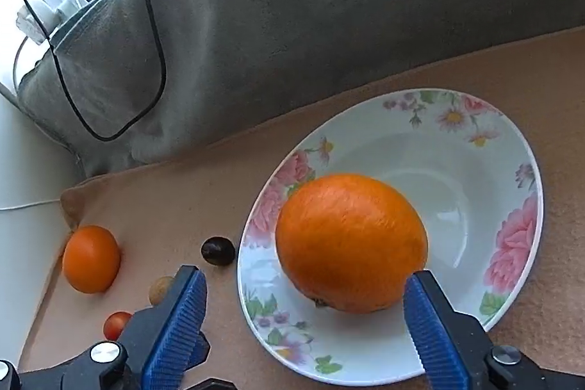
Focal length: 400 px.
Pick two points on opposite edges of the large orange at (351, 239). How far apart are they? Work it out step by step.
Actual size ≈ 6.2 cm
Endpoints: (323, 302), (378, 180)
Size in pixels = √((378 − 323)² + (302 − 180)²) = 134 px
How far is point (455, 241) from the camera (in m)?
0.192
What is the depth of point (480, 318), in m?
0.143
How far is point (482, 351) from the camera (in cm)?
7.5
